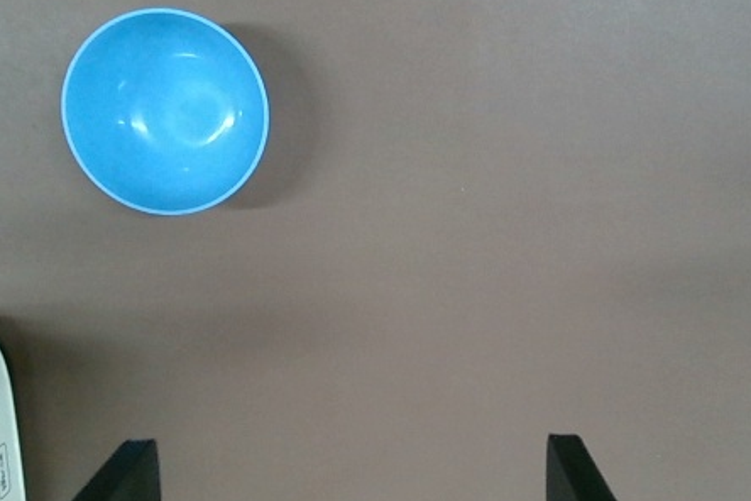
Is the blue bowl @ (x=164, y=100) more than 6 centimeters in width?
Yes

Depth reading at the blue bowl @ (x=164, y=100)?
46.8 centimeters

